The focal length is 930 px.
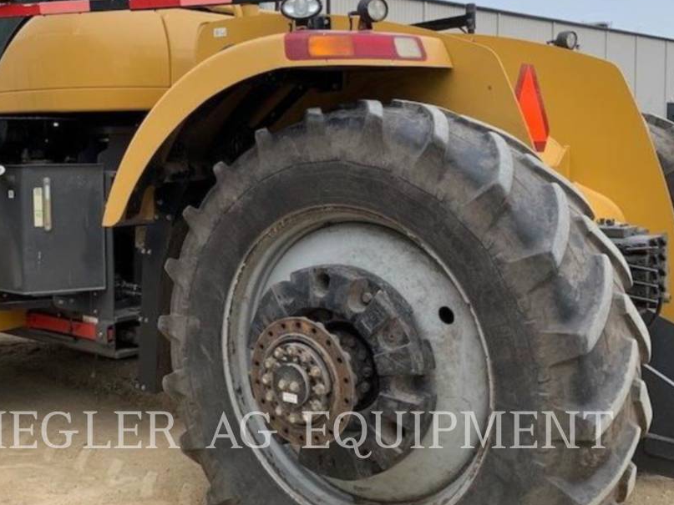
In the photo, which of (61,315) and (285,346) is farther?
(61,315)

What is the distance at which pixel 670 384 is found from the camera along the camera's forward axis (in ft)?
9.28

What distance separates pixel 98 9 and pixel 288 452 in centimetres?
207

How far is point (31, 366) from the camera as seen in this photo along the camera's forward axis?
5.60 metres

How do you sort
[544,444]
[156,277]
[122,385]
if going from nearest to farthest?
[544,444] < [156,277] < [122,385]

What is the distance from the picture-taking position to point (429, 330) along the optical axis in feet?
9.15

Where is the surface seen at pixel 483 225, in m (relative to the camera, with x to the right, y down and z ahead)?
(0.40, -0.07, 2.58)

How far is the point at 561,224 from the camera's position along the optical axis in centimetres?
254

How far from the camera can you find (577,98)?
3677 mm

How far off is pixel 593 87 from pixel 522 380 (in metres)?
1.56

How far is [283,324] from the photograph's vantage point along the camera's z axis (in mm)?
2893

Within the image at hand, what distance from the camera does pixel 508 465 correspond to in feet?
8.47

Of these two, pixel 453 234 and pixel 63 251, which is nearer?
pixel 453 234

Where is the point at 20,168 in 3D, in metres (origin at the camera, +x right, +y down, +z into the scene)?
(-1.37, -0.36, 3.93)

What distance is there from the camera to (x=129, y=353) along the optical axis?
410cm

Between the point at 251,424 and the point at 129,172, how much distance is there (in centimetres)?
98

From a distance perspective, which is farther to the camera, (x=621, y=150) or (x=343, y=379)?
(x=621, y=150)

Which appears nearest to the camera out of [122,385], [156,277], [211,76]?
[211,76]

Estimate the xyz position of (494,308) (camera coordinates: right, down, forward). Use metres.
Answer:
(0.42, 0.15, 2.58)

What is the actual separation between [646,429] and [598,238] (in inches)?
20.7

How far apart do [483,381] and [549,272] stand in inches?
15.9

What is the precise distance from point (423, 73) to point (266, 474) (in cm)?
144

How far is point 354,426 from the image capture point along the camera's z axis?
2.86 metres
